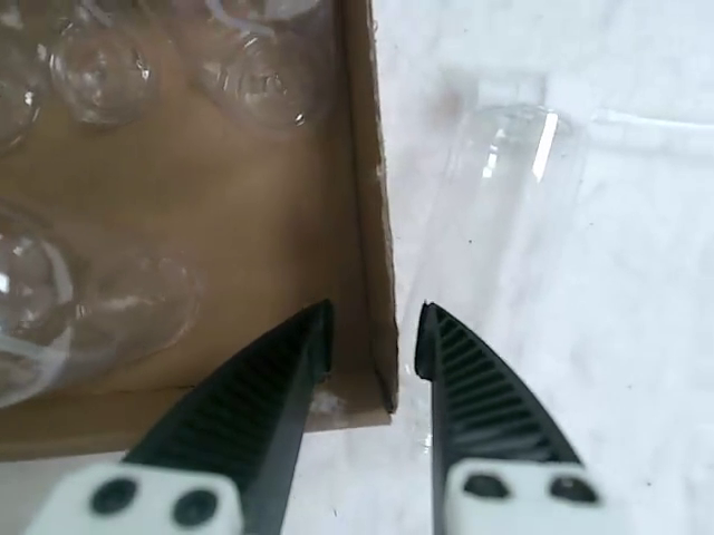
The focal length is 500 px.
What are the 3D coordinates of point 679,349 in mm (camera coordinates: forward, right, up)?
(203, 127, -33)

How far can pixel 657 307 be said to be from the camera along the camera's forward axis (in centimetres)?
20.5

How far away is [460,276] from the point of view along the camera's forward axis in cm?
20.0

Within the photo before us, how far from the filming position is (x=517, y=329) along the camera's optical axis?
0.201 m

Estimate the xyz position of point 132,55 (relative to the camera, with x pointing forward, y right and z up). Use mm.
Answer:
(182, -83, 77)

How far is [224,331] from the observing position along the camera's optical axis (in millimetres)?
181

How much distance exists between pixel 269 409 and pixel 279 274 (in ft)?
0.321

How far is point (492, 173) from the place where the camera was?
206mm

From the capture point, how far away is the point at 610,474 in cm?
19.6

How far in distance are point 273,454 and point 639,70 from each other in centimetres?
21.6

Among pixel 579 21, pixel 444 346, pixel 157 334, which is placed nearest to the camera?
pixel 444 346

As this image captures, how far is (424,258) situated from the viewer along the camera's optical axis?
20.0cm

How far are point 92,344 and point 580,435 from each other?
178mm

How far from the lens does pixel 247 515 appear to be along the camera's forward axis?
7.5 centimetres

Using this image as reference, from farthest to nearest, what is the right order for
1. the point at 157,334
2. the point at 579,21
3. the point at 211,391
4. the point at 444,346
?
1. the point at 579,21
2. the point at 157,334
3. the point at 444,346
4. the point at 211,391

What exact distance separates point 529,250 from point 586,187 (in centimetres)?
3.6

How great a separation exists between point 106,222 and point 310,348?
0.102 m

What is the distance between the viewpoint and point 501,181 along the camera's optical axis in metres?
0.206

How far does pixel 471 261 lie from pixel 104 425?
13.9 centimetres

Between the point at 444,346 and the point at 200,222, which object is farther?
the point at 200,222

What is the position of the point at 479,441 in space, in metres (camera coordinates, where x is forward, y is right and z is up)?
(0.090, 0.021, -0.031)

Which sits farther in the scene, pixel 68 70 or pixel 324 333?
pixel 68 70

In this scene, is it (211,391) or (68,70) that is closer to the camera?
(211,391)
